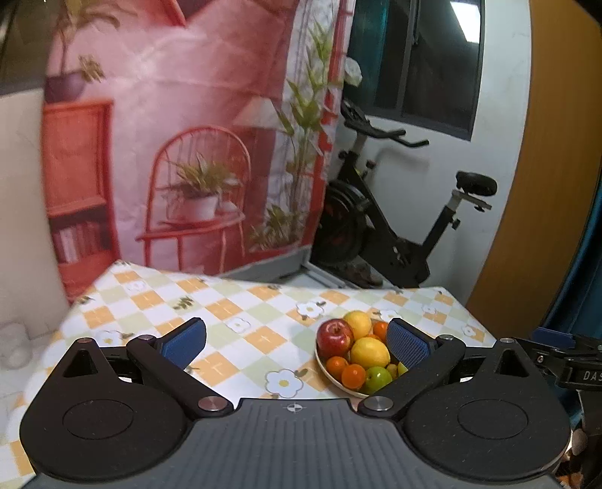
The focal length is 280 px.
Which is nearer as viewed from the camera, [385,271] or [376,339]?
[376,339]

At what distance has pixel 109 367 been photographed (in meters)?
0.067

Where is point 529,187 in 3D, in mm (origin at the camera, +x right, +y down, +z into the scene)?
(751, -214, 648)

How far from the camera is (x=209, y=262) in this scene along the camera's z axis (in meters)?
1.067

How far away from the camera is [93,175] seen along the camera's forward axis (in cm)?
60.3

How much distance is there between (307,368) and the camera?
1.380ft

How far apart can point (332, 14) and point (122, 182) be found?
1148 mm

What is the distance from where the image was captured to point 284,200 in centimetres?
125.3

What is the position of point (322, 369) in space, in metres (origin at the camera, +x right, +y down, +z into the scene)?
(0.040, 0.169, 0.390)

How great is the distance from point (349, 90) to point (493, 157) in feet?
3.374

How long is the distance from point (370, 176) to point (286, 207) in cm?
67.3

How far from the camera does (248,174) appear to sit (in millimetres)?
1040

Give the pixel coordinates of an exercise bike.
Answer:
[376,226]

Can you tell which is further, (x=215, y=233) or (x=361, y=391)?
(x=215, y=233)

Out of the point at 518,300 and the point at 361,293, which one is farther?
the point at 518,300

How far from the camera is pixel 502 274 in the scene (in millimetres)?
775

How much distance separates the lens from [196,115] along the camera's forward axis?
0.771m

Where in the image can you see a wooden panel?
(557,188)

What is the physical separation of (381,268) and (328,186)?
52.8cm
